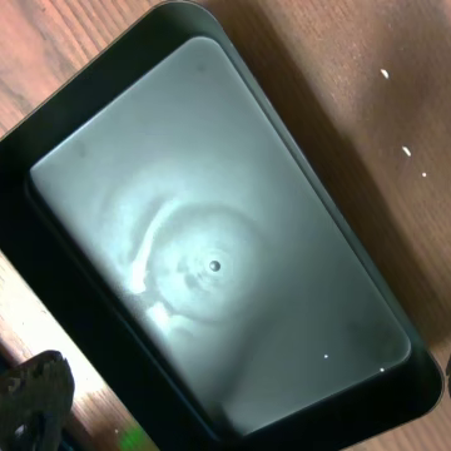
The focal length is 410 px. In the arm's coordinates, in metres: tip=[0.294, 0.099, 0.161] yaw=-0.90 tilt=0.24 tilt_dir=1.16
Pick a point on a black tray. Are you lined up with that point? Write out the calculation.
Black tray: at (154, 208)
Spot straight below the gripper: (285, 215)
Offset right in the image: about -0.087 m
Offset up in the image: about 0.001 m
Image right, in the arm's axes = (cos(yaw), sin(yaw)) = (cos(-0.90), sin(-0.90)) = (0.622, -0.783)
Image up, in the arm's axes = (-sin(yaw), cos(yaw)) = (0.783, 0.622)
Move = offset right * image right + offset up * image up = -0.087 * (0.622, -0.783) + 0.001 * (0.783, 0.622) = (-0.053, 0.069) m
New position = tip + move = (0.294, 0.099) + (-0.053, 0.069) = (0.241, 0.168) m
Distance to move = sqrt((-0.053)^2 + 0.069^2) = 0.087 m
Lined up (within 0.02 m)? 0.087 >= 0.02, so no
